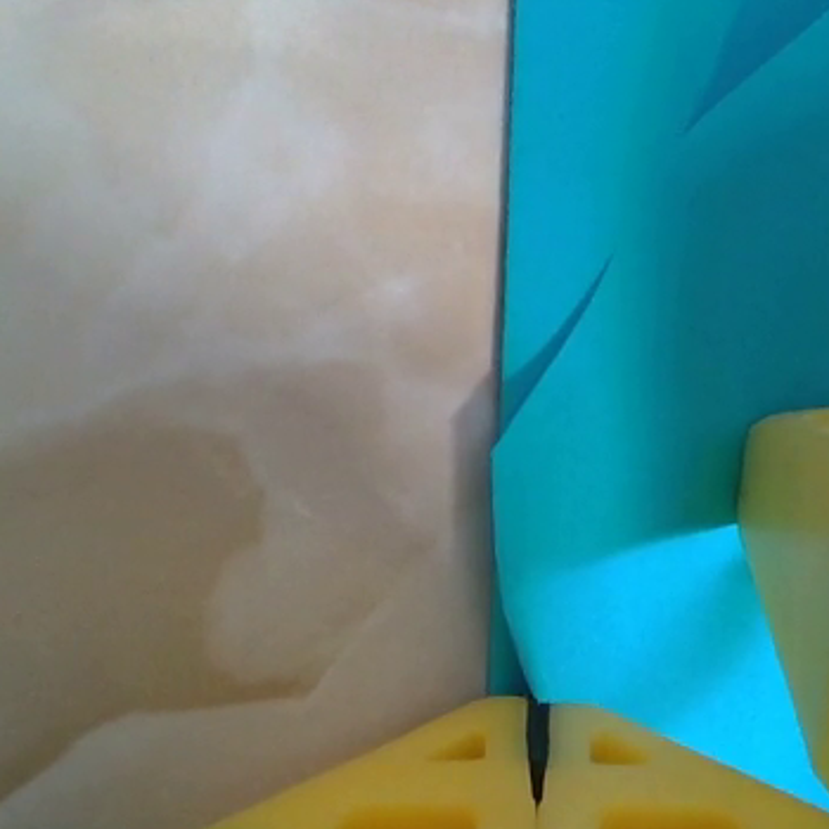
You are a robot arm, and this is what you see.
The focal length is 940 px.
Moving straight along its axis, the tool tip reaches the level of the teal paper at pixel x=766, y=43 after 4.5 centimeters.
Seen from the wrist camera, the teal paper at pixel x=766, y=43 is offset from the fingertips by 2.6 centimeters to the right.
